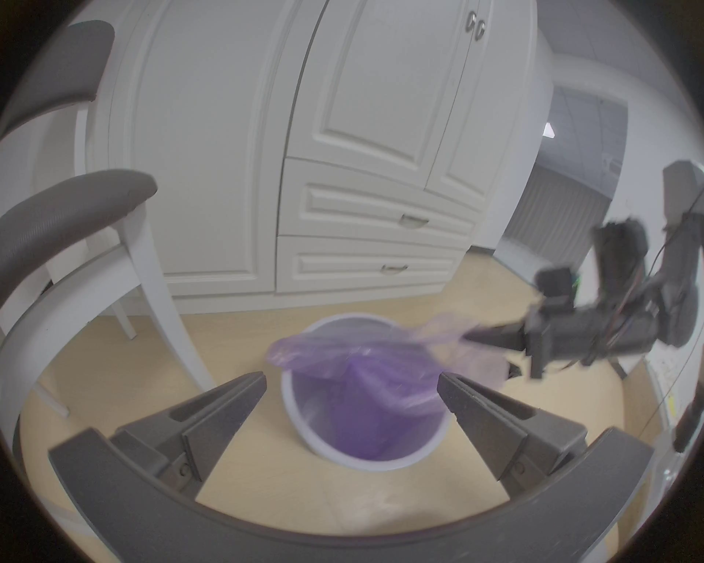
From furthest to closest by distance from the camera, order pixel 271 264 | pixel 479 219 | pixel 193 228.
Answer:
1. pixel 479 219
2. pixel 271 264
3. pixel 193 228

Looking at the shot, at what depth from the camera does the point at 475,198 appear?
0.613 metres

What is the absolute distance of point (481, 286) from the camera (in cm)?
116.7

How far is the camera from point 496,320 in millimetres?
856

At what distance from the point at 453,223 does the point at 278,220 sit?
1.954 ft

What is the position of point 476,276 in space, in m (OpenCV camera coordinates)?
(0.948, -0.047, 1.288)

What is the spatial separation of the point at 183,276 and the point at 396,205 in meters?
0.608

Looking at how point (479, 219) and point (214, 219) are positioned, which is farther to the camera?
point (479, 219)

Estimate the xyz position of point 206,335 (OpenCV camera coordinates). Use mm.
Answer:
(-405, 150, 441)

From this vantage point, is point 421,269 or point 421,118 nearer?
point 421,118

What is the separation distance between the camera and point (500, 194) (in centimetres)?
141.5

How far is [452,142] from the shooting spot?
442 millimetres

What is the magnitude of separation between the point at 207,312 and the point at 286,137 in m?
0.523

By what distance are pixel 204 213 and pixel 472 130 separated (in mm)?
780

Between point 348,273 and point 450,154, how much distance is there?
0.490m

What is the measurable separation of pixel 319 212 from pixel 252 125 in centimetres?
24.1

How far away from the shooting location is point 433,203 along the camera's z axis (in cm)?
55.3

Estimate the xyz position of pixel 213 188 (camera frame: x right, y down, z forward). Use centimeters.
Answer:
(-28.5, -19.4, 31.6)

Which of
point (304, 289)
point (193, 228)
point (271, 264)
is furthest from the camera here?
point (304, 289)

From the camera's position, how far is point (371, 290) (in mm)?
708

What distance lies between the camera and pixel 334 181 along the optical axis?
409mm

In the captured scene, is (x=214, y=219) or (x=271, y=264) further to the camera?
(x=271, y=264)

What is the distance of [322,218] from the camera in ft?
1.493
